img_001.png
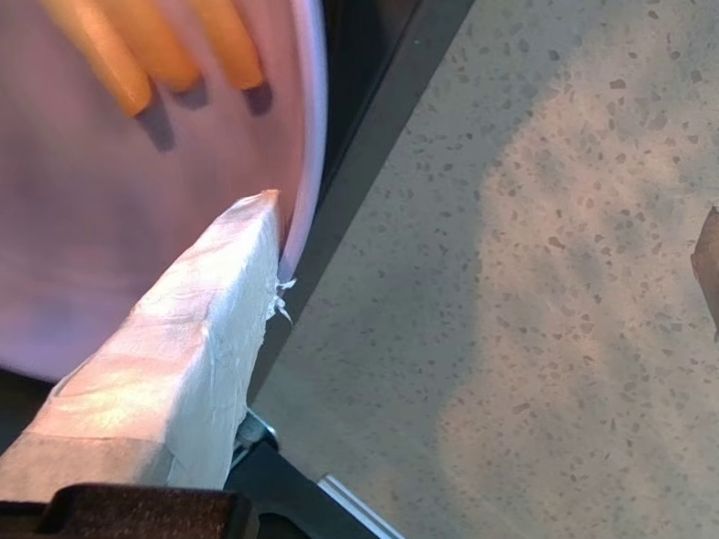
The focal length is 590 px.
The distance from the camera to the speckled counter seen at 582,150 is 17cm.
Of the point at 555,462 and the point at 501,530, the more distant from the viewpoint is the point at 501,530.
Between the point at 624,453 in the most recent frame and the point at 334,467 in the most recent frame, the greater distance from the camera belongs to the point at 334,467 in the most recent frame.
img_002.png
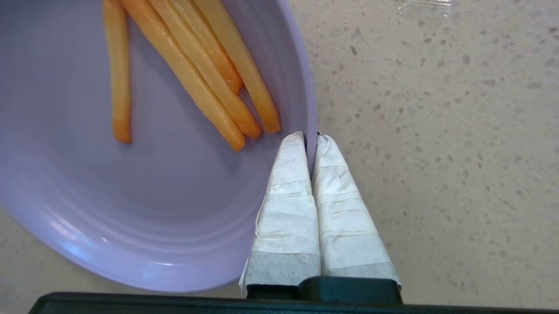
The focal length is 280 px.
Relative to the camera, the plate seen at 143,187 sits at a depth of 18cm.
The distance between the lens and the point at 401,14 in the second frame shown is 12cm.
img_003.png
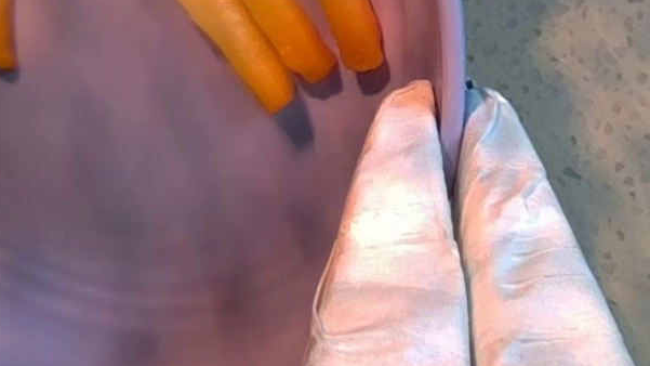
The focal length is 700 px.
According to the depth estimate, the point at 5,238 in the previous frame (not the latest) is 21cm from the camera.
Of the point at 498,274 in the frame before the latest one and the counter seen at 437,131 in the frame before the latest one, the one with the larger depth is the point at 498,274 in the frame before the latest one.
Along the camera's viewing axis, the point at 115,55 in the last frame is 18cm out.
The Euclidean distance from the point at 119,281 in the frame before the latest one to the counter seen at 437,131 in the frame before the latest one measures 21cm.
